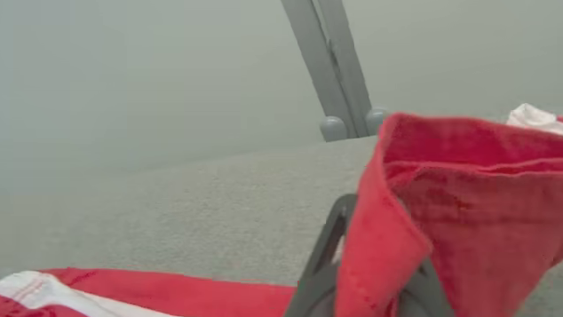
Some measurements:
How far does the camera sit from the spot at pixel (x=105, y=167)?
85.7 cm

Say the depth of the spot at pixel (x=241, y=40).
63.8 cm

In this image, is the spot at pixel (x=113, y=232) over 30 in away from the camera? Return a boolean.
false

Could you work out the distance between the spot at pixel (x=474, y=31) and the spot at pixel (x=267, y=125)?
33.9 cm

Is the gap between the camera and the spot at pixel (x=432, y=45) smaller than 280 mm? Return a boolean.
false

